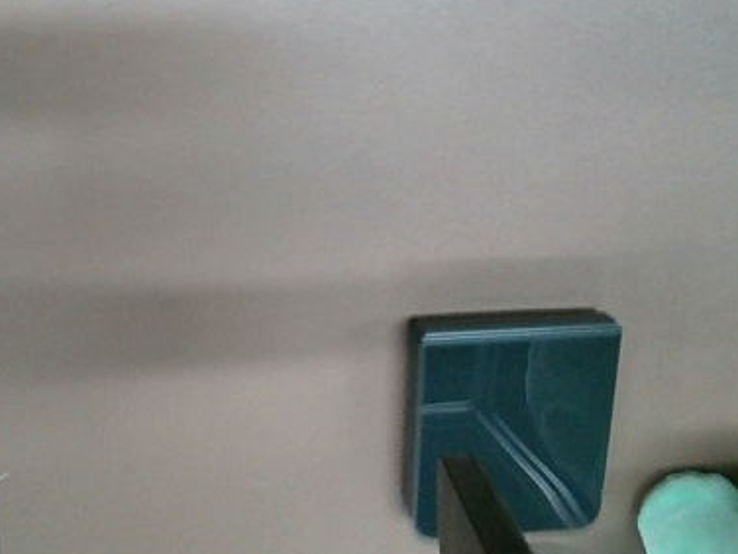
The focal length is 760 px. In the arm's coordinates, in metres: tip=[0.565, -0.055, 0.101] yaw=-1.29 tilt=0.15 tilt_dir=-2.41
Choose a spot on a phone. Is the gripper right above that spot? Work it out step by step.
Phone: at (511, 419)
Where the gripper would land: (212, 296)
Gap right in the picture ≈ 0.104 m
Gap up in the picture ≈ -0.048 m
Picture right, in the arm's axes = (cos(yaw), sin(yaw)) = (cos(-1.29), sin(-1.29)) = (0.277, -0.961)
Picture up, in the arm's axes = (-sin(yaw), cos(yaw)) = (0.961, 0.277)
Move = gap right * picture right + gap up * picture up = 0.104 * (0.277, -0.961) + (-0.048) * (0.961, 0.277) = (-0.017, -0.113) m
Goal = tip + move = (0.565, -0.055) + (-0.017, -0.113) = (0.548, -0.168) m
Distance to move = sqrt((-0.017)^2 + (-0.113)^2) = 0.114 m
Lined up (within 0.02 m)? 0.114 >= 0.02, so no
